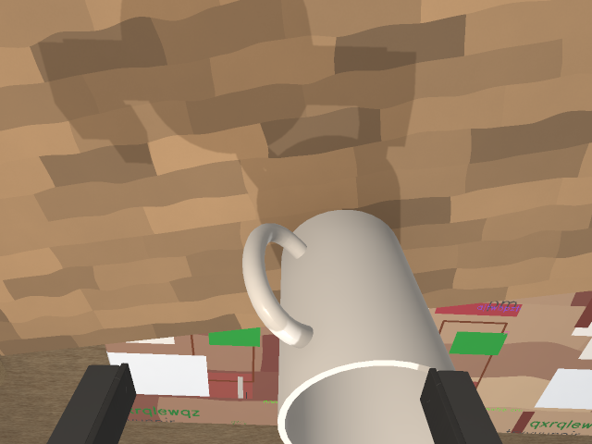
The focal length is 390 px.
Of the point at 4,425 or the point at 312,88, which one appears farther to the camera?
the point at 4,425

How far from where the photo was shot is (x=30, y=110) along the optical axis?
7.94 inches

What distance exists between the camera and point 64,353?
1459 mm

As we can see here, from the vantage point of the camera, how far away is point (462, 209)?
0.24 metres

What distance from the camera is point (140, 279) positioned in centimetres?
26.1

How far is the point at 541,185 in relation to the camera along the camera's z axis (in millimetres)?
230

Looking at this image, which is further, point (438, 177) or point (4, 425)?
point (4, 425)

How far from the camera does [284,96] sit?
201 millimetres

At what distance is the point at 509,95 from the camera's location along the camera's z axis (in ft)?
0.67

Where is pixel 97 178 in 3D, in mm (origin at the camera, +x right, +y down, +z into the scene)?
(-116, -25, 223)

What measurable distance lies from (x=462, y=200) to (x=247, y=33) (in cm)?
15.4

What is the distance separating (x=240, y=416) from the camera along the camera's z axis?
1.127ft

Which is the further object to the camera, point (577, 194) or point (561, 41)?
point (577, 194)

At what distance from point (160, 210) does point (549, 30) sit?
0.23 metres

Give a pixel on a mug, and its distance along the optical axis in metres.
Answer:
(346,330), 0.154 metres

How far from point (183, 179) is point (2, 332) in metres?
0.20

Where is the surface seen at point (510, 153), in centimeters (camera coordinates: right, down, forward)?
(12.0, -3.9, 22.0)

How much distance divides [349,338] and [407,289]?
0.05 meters
